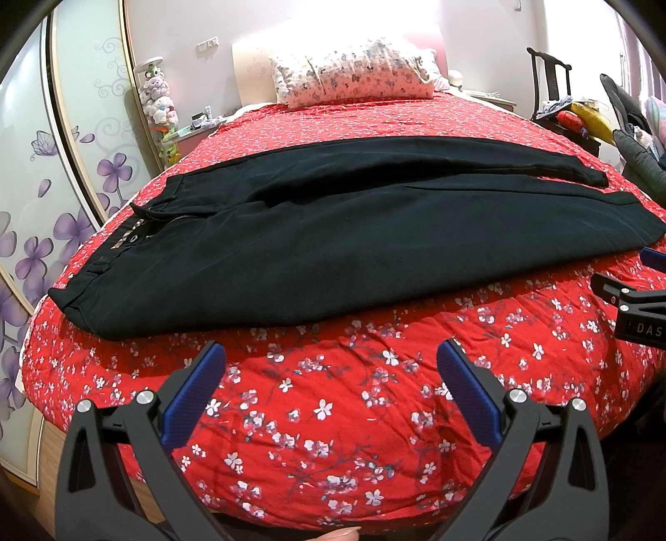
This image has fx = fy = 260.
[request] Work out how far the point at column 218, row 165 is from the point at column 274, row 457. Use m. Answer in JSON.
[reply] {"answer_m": 0.515}
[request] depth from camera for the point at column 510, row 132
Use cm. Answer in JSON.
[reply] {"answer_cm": 50.2}
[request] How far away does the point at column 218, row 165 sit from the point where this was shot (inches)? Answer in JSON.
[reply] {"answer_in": 17.9}
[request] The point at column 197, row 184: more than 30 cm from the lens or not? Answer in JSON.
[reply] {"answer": true}
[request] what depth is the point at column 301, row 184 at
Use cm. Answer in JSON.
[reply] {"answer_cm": 27.9}
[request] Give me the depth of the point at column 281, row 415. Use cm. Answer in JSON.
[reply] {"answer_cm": 11.8}
